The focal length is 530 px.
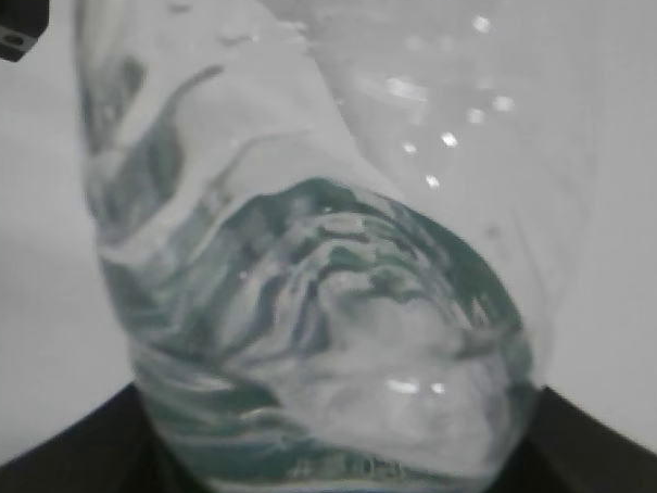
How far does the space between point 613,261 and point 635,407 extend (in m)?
0.11

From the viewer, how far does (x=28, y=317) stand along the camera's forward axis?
0.22 meters

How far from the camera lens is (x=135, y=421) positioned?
0.08m

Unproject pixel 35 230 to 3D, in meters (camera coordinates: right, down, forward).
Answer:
(-0.135, -0.007, 0.249)

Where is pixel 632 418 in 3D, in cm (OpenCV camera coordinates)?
(22.5, 12.7, 40.1)

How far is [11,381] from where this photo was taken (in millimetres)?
198

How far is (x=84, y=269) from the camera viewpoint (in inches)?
9.94

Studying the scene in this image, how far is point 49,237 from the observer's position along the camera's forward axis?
25.2cm

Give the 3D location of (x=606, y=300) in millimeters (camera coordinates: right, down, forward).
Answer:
(217, 42, 419)

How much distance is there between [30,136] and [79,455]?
0.862 feet

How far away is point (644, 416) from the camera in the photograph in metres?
0.40

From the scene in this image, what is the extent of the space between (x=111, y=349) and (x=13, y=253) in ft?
0.20

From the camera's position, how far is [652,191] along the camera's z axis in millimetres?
396

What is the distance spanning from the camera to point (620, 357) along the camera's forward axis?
1.356 ft

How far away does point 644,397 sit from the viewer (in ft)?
1.31

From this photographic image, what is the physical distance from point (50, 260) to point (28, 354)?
0.165 feet

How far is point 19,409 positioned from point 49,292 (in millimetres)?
57
